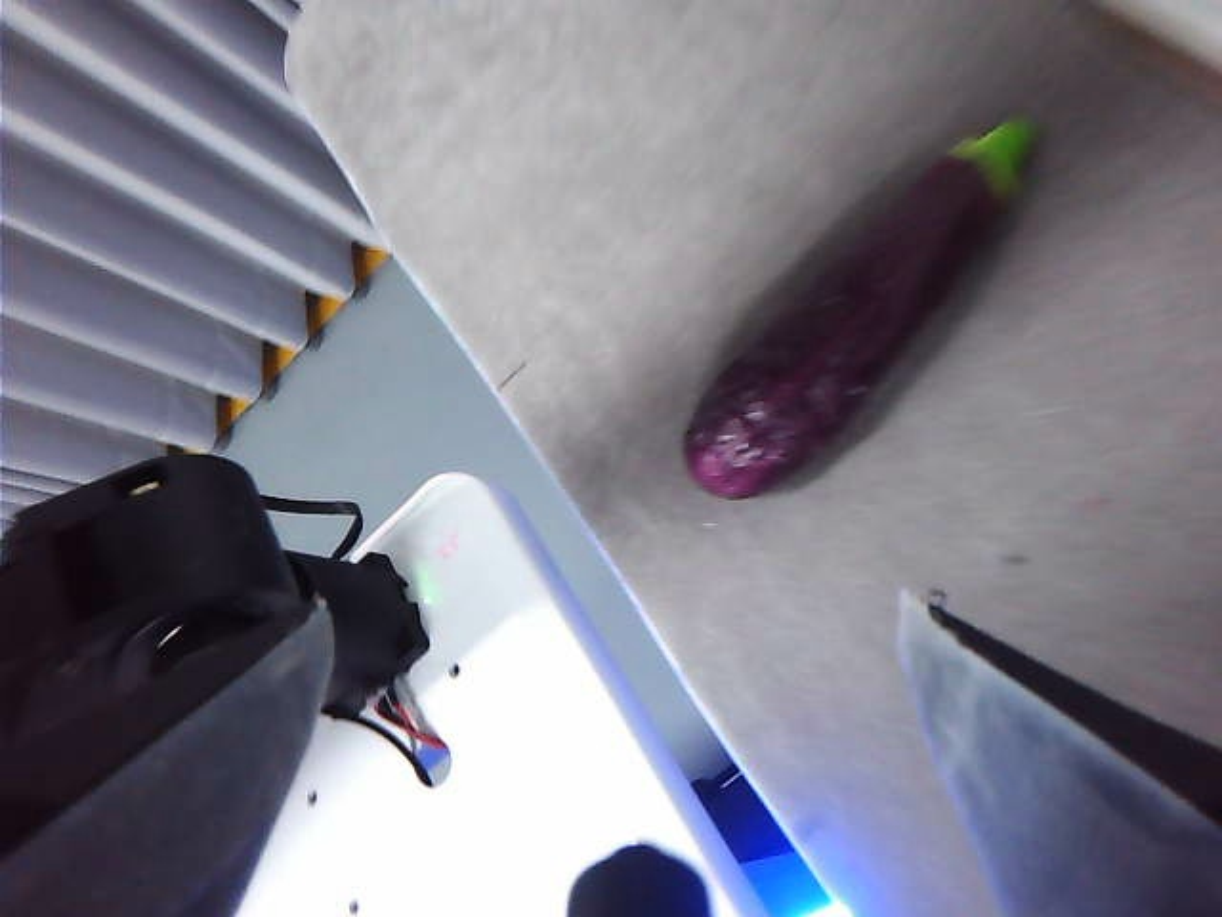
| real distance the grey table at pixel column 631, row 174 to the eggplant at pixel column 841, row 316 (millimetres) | 142 |
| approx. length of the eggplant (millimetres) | 163 |
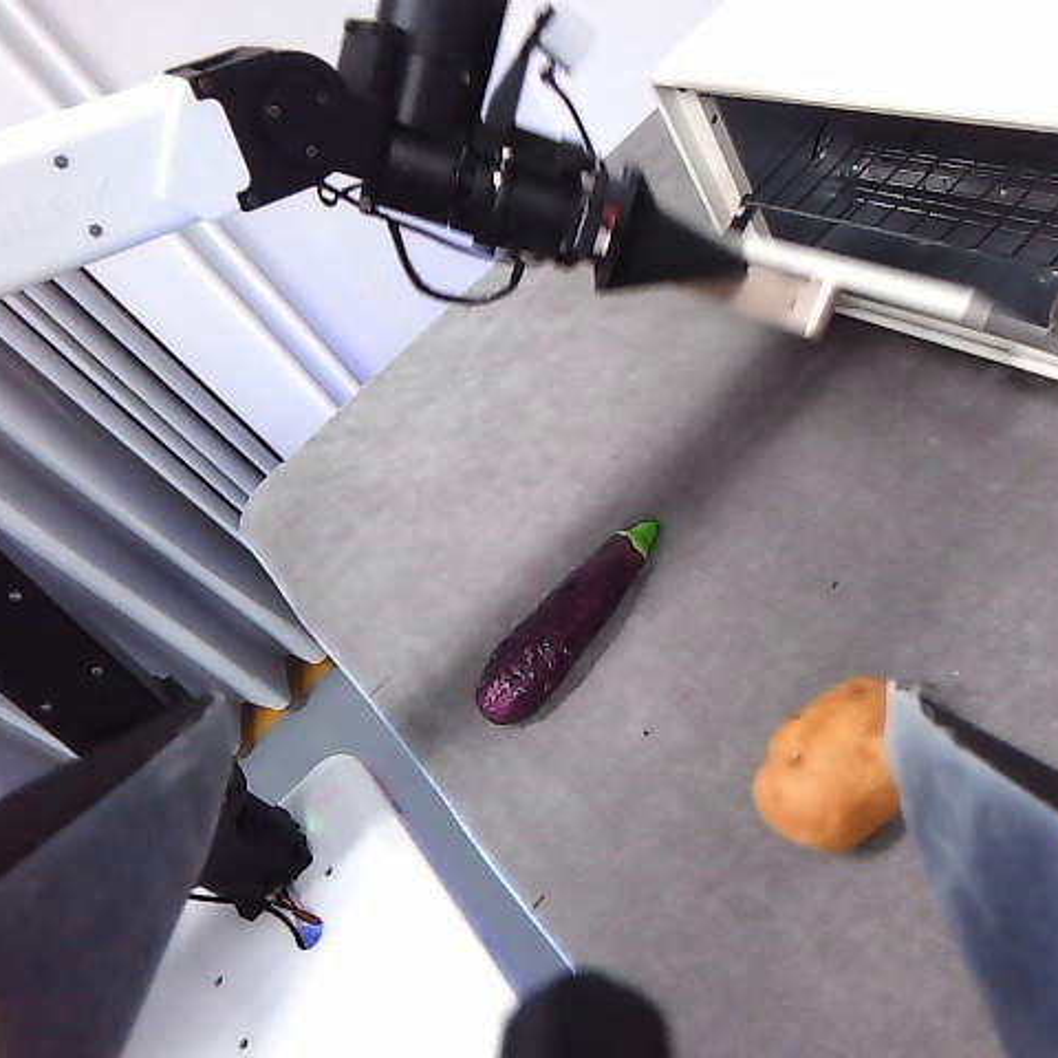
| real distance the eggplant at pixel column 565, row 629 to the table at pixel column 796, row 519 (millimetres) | 161 |
